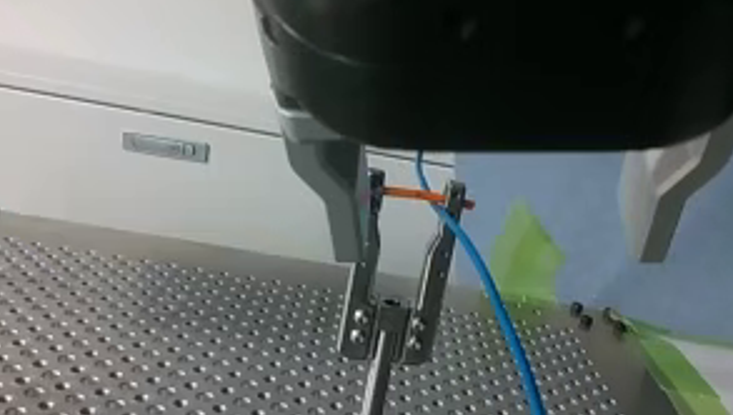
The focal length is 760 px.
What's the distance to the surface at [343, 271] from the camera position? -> Somewhere near 65.6 cm.
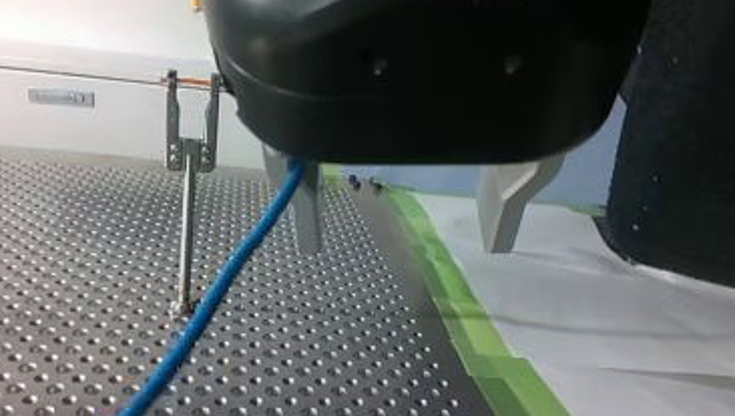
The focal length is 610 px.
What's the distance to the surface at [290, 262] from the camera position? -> Somewhere near 54.3 cm.
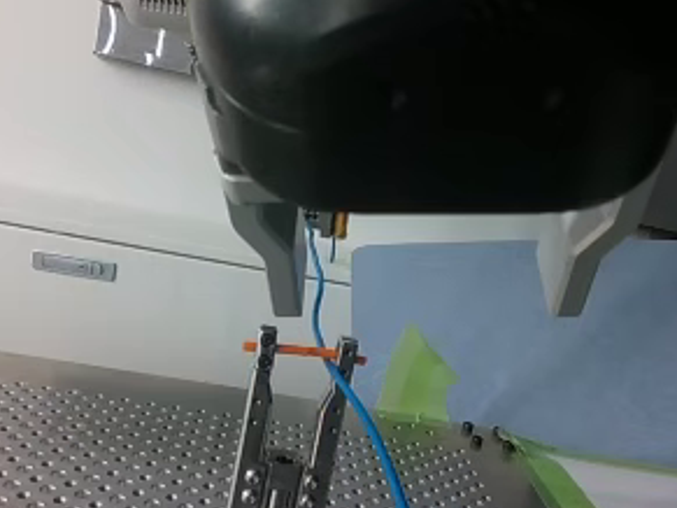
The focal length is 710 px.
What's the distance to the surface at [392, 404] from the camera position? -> Somewhere near 66.6 cm.
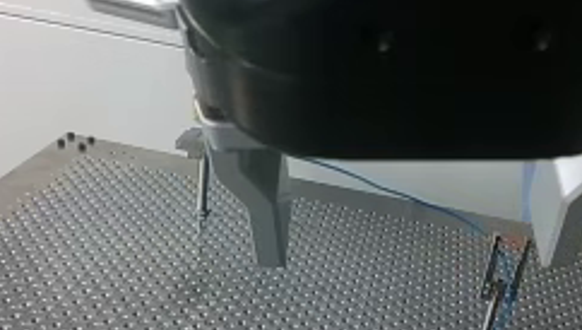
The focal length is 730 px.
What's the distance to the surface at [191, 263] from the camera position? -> Somewhere near 81.8 cm.
